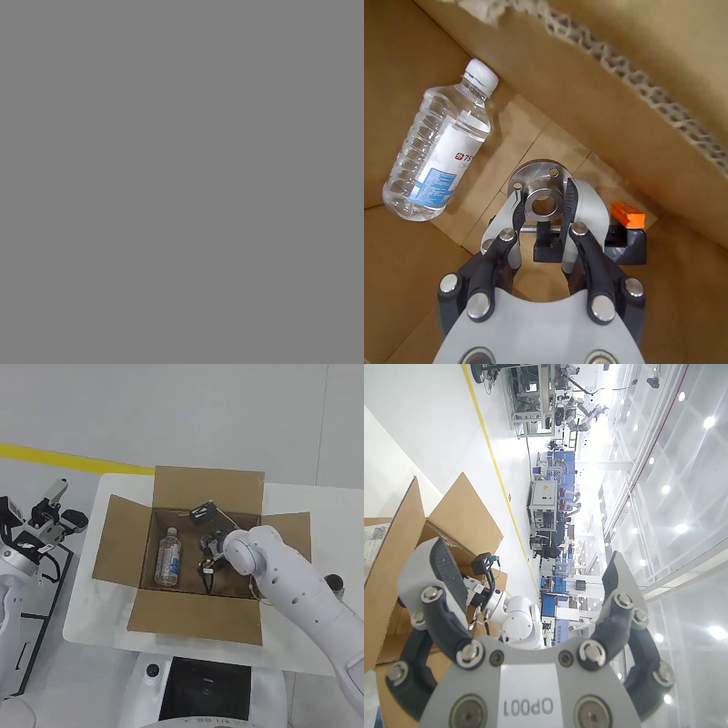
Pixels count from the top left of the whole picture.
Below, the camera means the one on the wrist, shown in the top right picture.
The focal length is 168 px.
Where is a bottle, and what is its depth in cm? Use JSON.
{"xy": [438, 145], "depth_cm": 15.6}
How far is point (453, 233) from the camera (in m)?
0.238
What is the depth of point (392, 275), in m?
0.159
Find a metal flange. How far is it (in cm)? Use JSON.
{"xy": [535, 173], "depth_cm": 14.8}
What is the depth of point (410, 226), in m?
0.208
